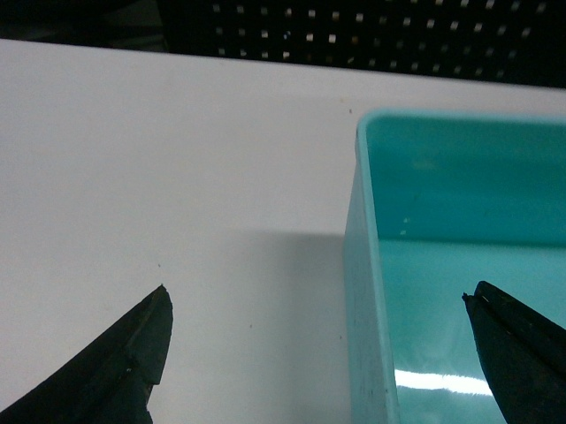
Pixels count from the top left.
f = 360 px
[request] So how far away from us is the point at <279, 22> in this picture? Don't use digits.
[reply] Fifty-two centimetres
[request] How far do you reckon the white table located at <176, 176> is from the point at <184, 307>? Don't use digits.
[reply] Ten centimetres
[request] How far away does the point at <24, 259> sit from the point where this was shot? Don't use digits.
[reply] Twenty-three centimetres
[request] Please report the distance between the lens and the point at <254, 374>. Don't use digits.
[reply] Twenty centimetres
[request] Please compute the straight-line distance between the point at <105, 164> and the point at <254, 374>. Don't use digits.
[reply] Nineteen centimetres
[request] How far is the white table located at <176, 176> from where the picture was taken? Don't use digits.
[reply] Twenty-seven centimetres
